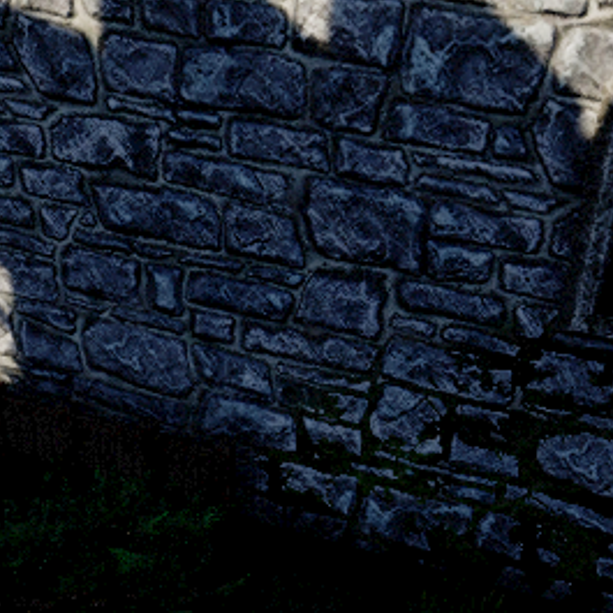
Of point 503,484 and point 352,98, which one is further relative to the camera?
point 503,484

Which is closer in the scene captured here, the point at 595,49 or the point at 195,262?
the point at 595,49

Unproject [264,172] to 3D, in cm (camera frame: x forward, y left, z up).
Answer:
(705, 35, 128)

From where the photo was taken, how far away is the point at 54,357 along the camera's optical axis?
30.0 ft

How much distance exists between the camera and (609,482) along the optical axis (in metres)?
7.17

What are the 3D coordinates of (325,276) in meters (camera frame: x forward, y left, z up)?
(7.32, -0.22, 0.32)

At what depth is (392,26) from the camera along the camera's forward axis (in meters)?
5.95

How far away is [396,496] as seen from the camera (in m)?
8.24

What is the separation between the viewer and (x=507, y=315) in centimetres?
676

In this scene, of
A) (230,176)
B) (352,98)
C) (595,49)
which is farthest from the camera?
(230,176)

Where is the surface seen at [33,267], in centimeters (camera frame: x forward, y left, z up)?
(864, 284, 48)

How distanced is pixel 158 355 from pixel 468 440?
347cm

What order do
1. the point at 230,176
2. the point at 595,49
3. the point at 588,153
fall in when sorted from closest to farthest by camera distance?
the point at 595,49 < the point at 588,153 < the point at 230,176

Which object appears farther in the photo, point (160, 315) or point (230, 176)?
point (160, 315)

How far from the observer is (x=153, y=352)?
857cm

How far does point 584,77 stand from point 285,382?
4375mm

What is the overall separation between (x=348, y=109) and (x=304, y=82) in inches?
18.2

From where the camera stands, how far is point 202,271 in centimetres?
784

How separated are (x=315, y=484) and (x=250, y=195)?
3377 mm

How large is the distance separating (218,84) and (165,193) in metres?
1.30

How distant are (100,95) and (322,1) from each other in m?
2.47

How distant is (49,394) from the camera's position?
9444 millimetres

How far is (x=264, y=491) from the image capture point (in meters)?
8.92
